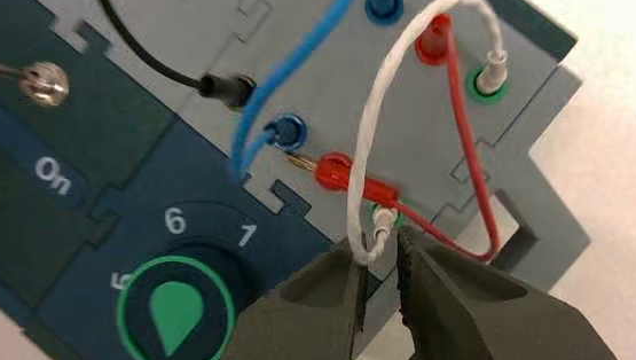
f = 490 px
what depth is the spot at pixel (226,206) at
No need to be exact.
about 19 centimeters
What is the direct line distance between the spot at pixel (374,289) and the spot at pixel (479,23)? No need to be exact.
about 10 centimeters
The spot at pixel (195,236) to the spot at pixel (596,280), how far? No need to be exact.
about 20 centimeters
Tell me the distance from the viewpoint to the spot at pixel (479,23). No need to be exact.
about 16 centimeters
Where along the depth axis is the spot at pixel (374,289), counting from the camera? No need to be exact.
about 18 centimeters
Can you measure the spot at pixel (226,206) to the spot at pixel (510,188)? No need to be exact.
about 10 centimeters
